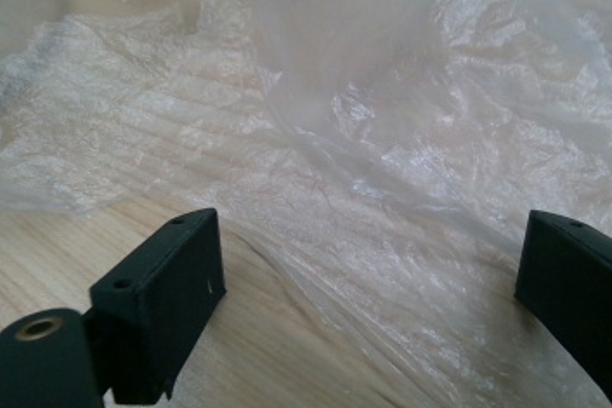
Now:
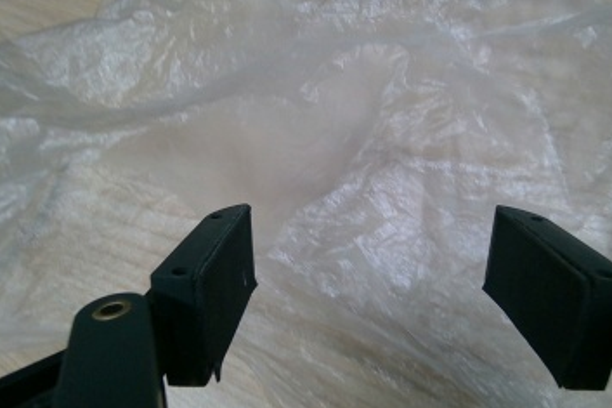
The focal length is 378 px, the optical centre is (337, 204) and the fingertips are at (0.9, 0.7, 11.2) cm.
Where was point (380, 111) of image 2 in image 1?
[425, 9]
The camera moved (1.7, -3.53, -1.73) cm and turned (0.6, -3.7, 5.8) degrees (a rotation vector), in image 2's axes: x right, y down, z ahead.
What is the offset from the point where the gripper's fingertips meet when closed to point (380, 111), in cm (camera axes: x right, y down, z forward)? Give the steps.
Same point in image 1: (425, 9)
Lens distortion: small
Corrected for the turn = (425, 9) rotated by (-0.6, 3.7, -5.8) degrees = (430, 2)
Shift in y = 2 - 111 = -109 px
Pixels from centre = 2 - 204 = -202 px
Depth = (focal length * move down - pixels from centre * move ahead) / shift = (378 * (-3.53) - (-202) * (-1.73)) / (-109) = (-1334.34 - 349.46) / (-109) = -1683.8 / (-109) = 15.4 cm
Right of the camera = (x - centre x) * depth / focal length = (380 - 337) * 15.4 / 378 = 1.8 cm
Down from the camera = (y - centre y) * depth / focal length = (111 - 204) * 15.4 / 378 = -3.8 cm
Offset = (right, down, depth) - fingertips = (1.8, -3.8, 15.4) - (0.9, 0.7, 11.2) = (0.9, -4.5, 4.2) cm
Between the fingers? no
